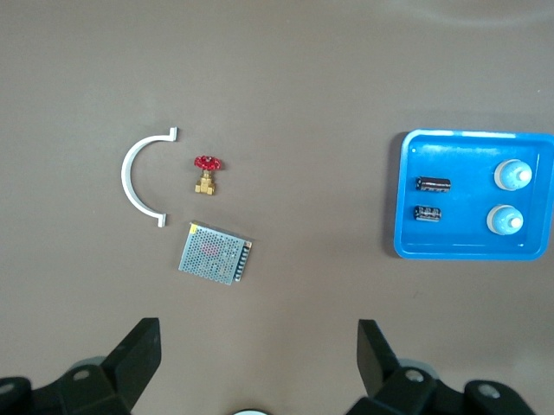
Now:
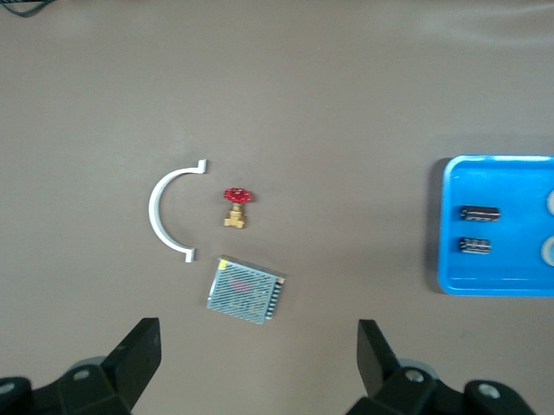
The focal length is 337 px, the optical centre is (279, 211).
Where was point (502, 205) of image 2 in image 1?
[453, 177]
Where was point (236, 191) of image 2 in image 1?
[207, 159]
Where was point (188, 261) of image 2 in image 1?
[160, 226]
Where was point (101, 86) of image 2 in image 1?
[70, 50]
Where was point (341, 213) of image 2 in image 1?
[306, 181]
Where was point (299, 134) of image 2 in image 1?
[268, 105]
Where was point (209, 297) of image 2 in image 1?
[181, 260]
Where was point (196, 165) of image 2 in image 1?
[167, 133]
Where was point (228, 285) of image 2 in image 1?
[198, 248]
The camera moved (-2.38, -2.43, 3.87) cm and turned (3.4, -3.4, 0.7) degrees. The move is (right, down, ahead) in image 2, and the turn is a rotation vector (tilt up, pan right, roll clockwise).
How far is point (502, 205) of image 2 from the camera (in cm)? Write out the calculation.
Match in image 1: (453, 177)
Lens distortion: small
Without the rotation = (453, 177) rotated by (-3.4, 3.4, -0.7) degrees = (478, 194)
Shift in x = 478 - 502 = -24 px
Pixels from centre = 478 - 279 = 199 px
Depth = (focal length × move right - pixels from centre × move ahead) / shift = (337 × (-2.38) - 199 × 3.87) / (-24) = (-802.06 - 770.13) / (-24) = -1572.19 / (-24) = 65.5 cm
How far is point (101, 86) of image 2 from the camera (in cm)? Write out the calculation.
Match in image 1: (70, 50)
Lens distortion: small
Without the rotation = (70, 50) rotated by (-3.4, 3.4, -0.7) degrees = (100, 81)
Shift in y = 81 - 86 = -5 px, too small to triangulate
Depth by eye ≈ 64.1 cm
